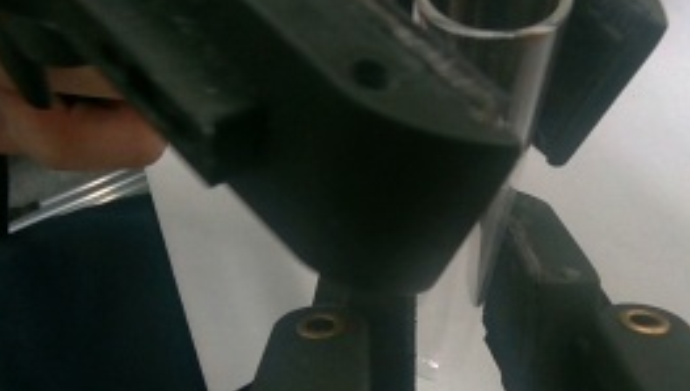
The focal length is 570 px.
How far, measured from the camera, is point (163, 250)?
313mm

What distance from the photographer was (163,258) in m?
0.309

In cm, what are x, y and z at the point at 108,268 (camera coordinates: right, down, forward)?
(-12.1, 3.9, 30.6)

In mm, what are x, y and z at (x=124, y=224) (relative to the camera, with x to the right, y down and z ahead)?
(-121, 17, 330)

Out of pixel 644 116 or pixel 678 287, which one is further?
pixel 644 116

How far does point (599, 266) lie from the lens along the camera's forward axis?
19.9 centimetres

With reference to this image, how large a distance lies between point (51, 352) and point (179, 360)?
6.0 cm

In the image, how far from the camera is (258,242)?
0.805 feet

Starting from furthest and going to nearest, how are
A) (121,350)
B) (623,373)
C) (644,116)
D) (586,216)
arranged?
1. (121,350)
2. (644,116)
3. (586,216)
4. (623,373)

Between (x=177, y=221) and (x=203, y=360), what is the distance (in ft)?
0.245

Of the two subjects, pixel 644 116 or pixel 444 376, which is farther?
pixel 644 116

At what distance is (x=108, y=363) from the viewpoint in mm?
271

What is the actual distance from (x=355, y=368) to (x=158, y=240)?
0.271m

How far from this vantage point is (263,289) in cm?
22.8

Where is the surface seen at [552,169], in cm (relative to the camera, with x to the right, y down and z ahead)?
(8.8, -1.1, 23.5)

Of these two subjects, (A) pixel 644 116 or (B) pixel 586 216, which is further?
(A) pixel 644 116

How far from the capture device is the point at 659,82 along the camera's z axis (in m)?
0.255

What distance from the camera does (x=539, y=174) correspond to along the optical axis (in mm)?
235

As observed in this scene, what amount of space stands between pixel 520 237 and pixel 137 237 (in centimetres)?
27.4

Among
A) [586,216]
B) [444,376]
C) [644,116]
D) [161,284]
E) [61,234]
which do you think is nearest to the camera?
[444,376]

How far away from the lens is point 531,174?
9.29 inches

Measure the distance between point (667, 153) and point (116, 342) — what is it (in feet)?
0.863

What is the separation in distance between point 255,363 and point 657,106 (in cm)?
20.4
